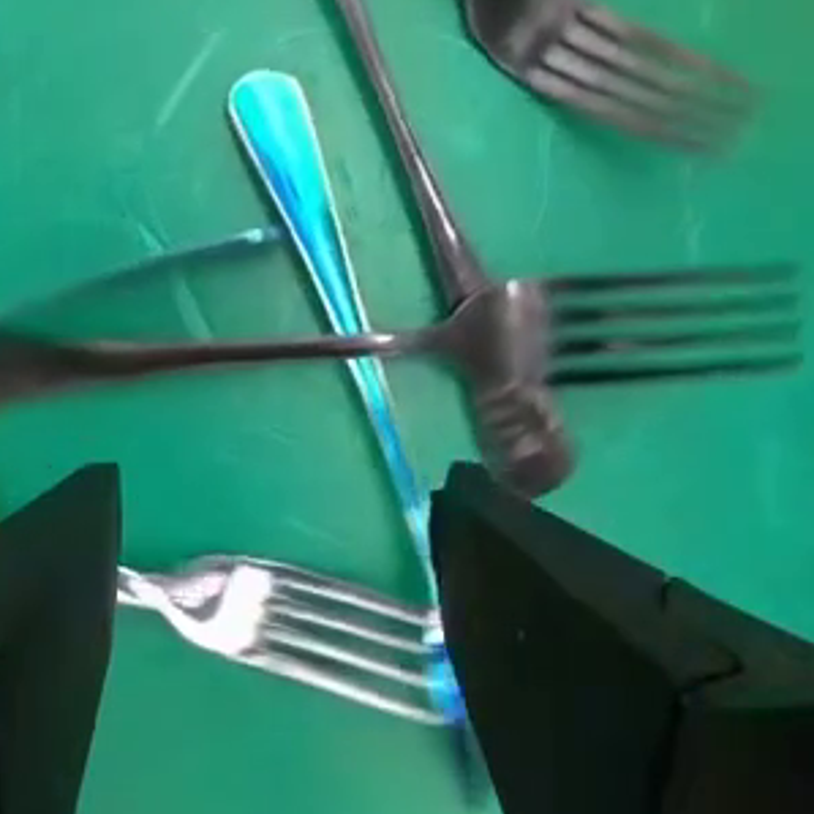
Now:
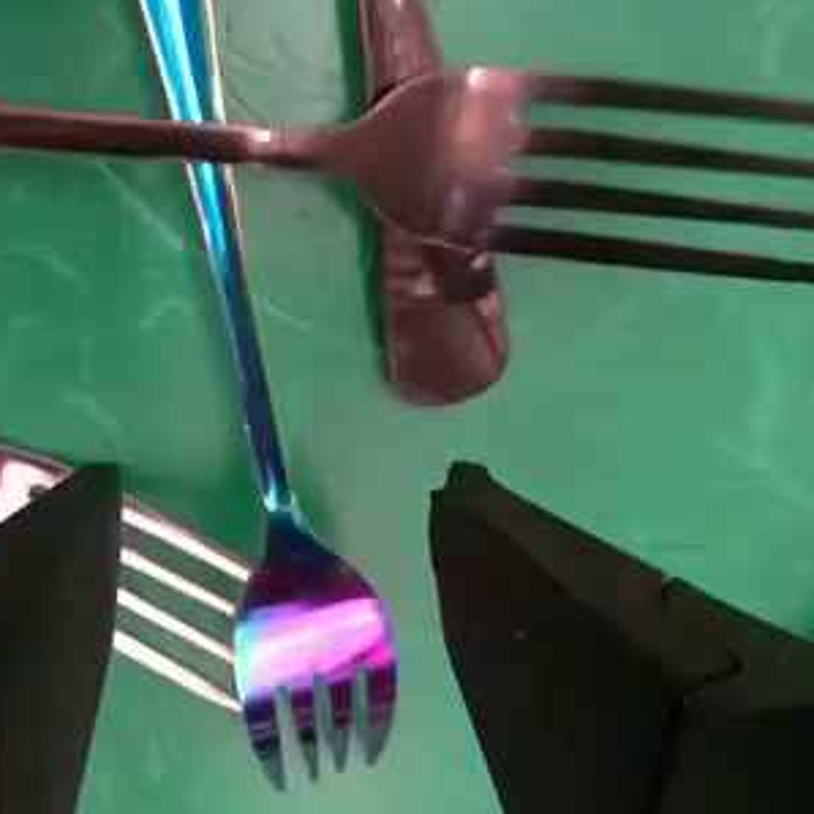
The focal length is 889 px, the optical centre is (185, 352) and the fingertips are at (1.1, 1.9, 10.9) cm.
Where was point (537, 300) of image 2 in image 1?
[585, 415]
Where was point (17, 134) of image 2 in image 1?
[241, 355]
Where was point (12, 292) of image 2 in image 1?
[246, 456]
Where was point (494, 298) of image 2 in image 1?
[555, 418]
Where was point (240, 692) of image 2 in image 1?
[439, 715]
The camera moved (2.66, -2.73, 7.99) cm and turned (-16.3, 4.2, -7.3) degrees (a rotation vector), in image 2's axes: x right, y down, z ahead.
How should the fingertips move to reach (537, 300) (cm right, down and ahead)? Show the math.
Match in image 1: (585, 415)
Lens distortion: small
Without the rotation = (585, 415) rotated by (16.3, -4.2, 7.3) degrees = (518, 208)
Disparity in y = 208 − 300 = -92 px
Pixels from centre = 208 − 352 = -144 px
Depth = (focal length × move down − pixels from centre × move ahead) / disparity = (889 × (-2.73) − (-144) × 7.99) / (-92) = (-2426.97 − (-1150.56)) / (-92) = -1276.41 / (-92) = 13.9 cm
Right of the camera = (x − centre x) × depth / focal length = (537 − 185) × 13.9 / 889 = 5.5 cm
Down from the camera = (y − centre y) × depth / focal length = (300 − 352) × 13.9 / 889 = -0.8 cm
From the fingertips = (right, down, depth) − fingertips = (5.5, -0.8, 13.9) − (1.1, 1.9, 10.9) = (4.4, -2.7, 3.0) cm
Between the fingers? no
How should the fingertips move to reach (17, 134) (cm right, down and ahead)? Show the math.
Match in image 1: (241, 355)
Lens distortion: small
Without the rotation = (241, 355) rotated by (16.3, -4.2, 7.3) degrees = (192, 99)
Disparity in x = 192 − 17 = 175 px
Pixels from centre = 192 − 185 = 7 px
Depth = (focal length × move right − pixels from centre × move ahead) / disparity = (889 × 2.66 − 7 × 7.99) / 175 = (2364.74 − 55.93) / 175 = 2308.81 / 175 = 13.2 cm
Right of the camera = (x − centre x) × depth / focal length = (17 − 185) × 13.2 / 889 = -2.5 cm
Down from the camera = (y − centre y) × depth / focal length = (134 − 352) × 13.2 / 889 = -3.2 cm
From the fingertips = (right, down, depth) − fingertips = (-2.5, -3.2, 13.2) − (1.1, 1.9, 10.9) = (-3.6, -5.1, 2.3) cm
Between the fingers? no
